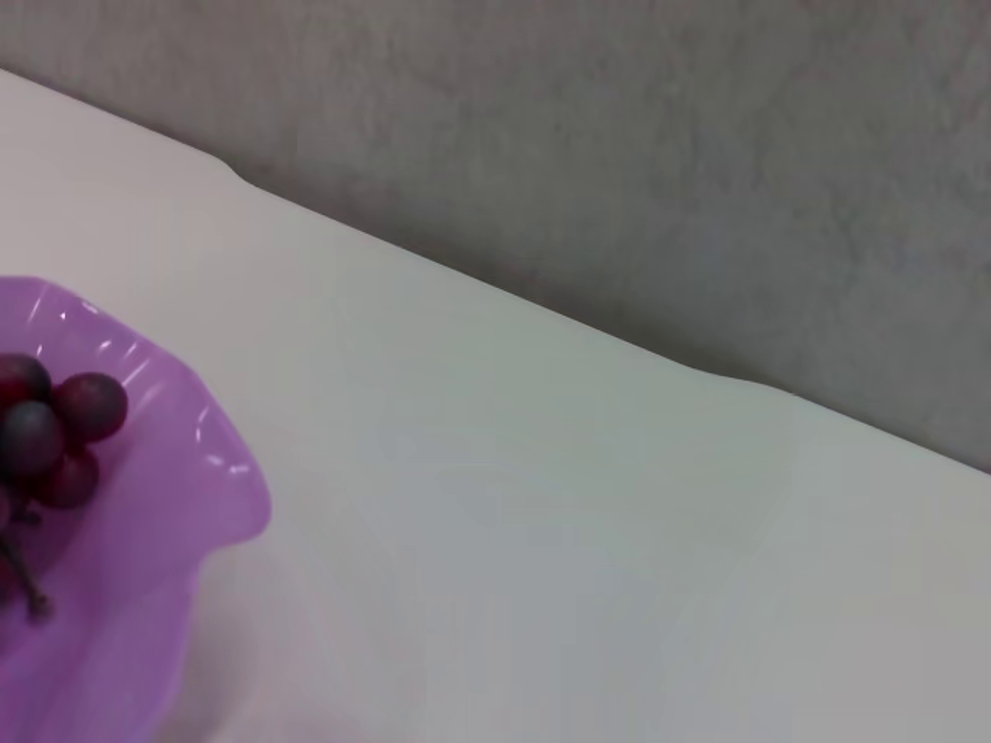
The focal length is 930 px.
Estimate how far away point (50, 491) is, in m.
0.245
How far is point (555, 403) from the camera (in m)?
0.450
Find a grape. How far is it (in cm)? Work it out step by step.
Position in the image: (87, 401)
Edge pixels: (74, 374), (109, 433)
Size in pixels = sqrt((109 - 74)^2 + (433 - 374)^2) = 69 px
True size ≈ 1.8 cm
Distance from the camera = focal length * true size / size in pixels = 930 * 1.8 / 69 = 24.3 cm
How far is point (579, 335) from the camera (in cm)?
54.3
